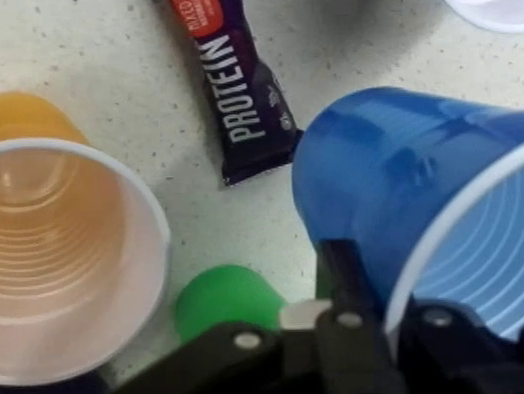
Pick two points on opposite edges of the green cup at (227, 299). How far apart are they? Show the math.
Physical span: about 5.8 cm
Endpoints: (174, 308), (278, 292)
Apparent span = sqrt((278 - 174)^2 + (308 - 292)^2) = 105 px
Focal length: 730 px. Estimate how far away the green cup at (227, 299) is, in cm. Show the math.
Depth = focal length * physical span / apparent span = 730 * 5.8 / 105 = 40.3 cm
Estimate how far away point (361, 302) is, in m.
0.137
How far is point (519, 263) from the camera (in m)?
0.204
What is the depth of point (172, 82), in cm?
35.2
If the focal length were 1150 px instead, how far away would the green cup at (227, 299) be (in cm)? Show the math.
Depth = focal length * physical span / apparent span = 1150 * 5.8 / 105 = 63.5 cm
